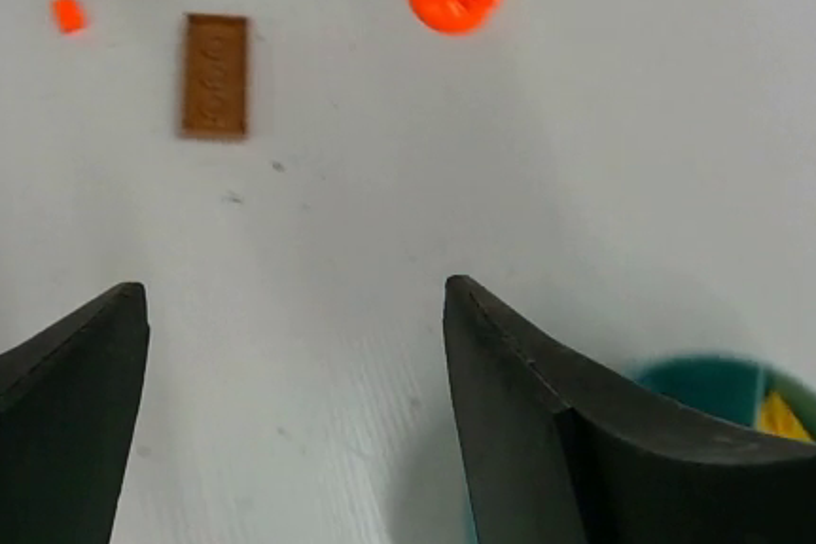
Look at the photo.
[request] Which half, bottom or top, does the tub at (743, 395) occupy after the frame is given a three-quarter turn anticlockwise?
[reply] bottom
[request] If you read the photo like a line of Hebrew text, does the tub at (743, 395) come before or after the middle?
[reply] before
